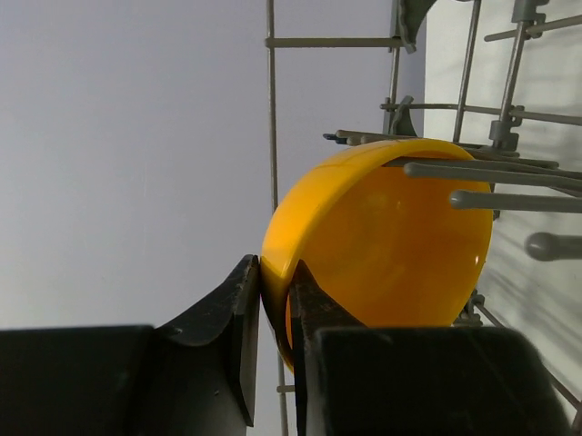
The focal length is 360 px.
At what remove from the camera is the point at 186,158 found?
1.272 feet

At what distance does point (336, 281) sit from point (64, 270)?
1.213ft

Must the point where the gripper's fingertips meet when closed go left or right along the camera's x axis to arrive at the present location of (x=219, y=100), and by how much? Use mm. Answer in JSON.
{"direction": "left", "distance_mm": 73}

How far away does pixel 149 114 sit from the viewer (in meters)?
0.376

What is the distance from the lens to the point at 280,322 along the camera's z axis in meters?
0.117

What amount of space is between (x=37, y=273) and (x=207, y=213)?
0.210 m

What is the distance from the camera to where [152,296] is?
42.0cm

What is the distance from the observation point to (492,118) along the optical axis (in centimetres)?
25.4

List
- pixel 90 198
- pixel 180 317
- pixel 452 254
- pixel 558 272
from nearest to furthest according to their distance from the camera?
pixel 180 317
pixel 452 254
pixel 558 272
pixel 90 198

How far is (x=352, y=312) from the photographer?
174 mm

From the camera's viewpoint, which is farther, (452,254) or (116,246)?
(116,246)

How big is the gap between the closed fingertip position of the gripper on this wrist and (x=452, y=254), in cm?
8.3

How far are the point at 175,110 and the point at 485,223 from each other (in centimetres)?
32.7

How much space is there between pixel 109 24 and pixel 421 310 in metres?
0.394

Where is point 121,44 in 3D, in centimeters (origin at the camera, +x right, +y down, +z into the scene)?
(-17.6, -18.3, 36.0)

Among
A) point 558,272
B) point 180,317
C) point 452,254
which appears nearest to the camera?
point 180,317

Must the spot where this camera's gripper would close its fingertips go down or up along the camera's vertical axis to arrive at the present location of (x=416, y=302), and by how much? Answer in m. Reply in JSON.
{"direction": "down", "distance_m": 0.023}

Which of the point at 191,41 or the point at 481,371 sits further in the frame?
the point at 191,41

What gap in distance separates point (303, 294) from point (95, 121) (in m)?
0.371

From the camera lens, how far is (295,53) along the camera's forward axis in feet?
1.225

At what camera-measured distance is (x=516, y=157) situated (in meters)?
0.185

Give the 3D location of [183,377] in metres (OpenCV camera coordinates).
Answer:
(-0.015, 0.021, 0.049)

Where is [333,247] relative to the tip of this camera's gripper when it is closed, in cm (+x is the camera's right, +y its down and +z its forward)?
(2.5, -0.5, 1.9)

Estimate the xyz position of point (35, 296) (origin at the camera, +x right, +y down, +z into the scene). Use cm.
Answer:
(-30.1, 8.6, 41.1)

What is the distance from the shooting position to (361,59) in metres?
0.378

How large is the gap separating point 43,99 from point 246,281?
1.269ft

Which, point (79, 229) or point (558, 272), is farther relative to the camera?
point (79, 229)
